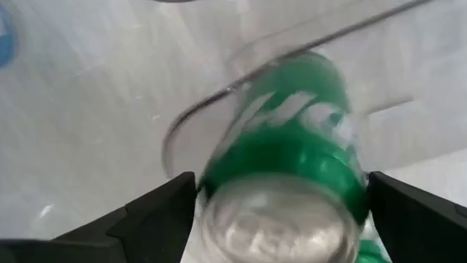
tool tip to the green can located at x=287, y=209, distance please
1.5 cm
